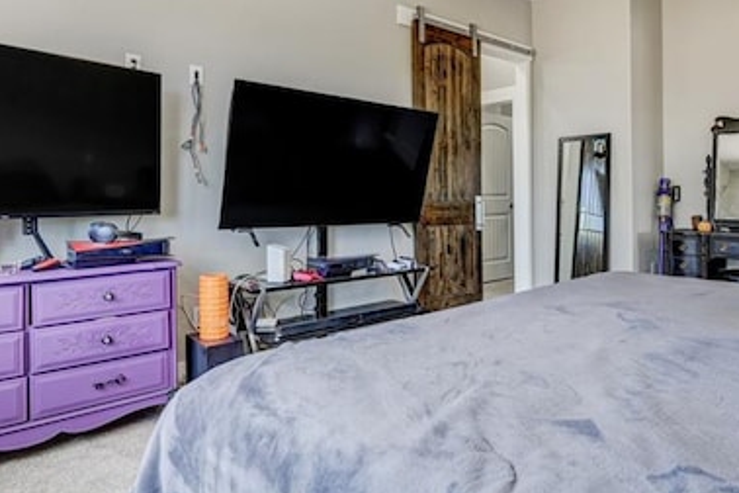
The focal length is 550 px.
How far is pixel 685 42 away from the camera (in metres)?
4.15

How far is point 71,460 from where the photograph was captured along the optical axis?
95.1 inches

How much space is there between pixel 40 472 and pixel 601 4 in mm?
4559

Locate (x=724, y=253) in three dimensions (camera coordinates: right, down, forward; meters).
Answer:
(2.60, 0.06, 3.70)

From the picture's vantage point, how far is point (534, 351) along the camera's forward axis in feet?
4.08

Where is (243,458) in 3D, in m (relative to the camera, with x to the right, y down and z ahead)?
(-0.20, 0.35, 1.01)

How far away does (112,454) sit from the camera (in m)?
2.45

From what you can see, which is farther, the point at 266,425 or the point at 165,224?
the point at 165,224

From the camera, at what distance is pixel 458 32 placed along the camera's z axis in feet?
13.6

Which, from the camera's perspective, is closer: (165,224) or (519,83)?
(165,224)

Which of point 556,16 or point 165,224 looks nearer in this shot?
point 165,224

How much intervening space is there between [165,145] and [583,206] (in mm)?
3165

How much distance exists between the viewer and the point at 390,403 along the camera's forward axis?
98cm

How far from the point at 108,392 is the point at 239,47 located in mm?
1891

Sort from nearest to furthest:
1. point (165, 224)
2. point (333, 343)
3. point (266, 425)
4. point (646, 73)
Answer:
point (266, 425) < point (333, 343) < point (165, 224) < point (646, 73)

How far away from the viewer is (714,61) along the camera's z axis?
13.0ft

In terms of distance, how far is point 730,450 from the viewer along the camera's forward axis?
74 cm

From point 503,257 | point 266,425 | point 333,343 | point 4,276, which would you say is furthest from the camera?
point 503,257

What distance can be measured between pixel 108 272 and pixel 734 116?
170 inches

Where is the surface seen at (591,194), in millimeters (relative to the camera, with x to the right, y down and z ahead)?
(1851, -431, 4316)

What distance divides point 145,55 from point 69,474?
6.28 feet

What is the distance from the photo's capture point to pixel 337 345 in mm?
1332

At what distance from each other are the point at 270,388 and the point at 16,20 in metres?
2.40
